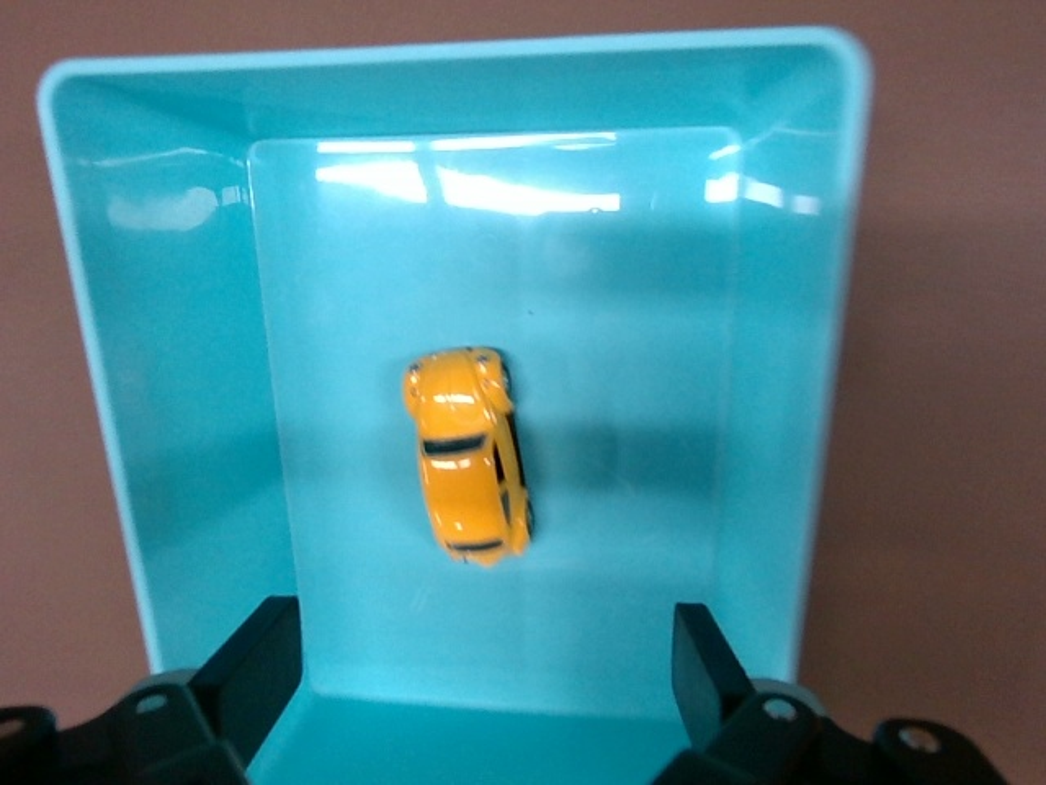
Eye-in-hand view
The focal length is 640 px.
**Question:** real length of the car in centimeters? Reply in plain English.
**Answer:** Judging from the image, the car is about 10.2 centimeters long.

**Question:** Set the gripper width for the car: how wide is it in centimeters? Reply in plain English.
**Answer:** A gripper closing on the car needs an opening of about 4.5 centimeters.

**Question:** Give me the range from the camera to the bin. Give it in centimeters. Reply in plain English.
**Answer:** The estimated depth of the bin from the camera is 21.5 centimeters.

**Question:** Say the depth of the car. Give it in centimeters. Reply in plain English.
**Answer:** The car is at a depth of 27.4 centimeters.

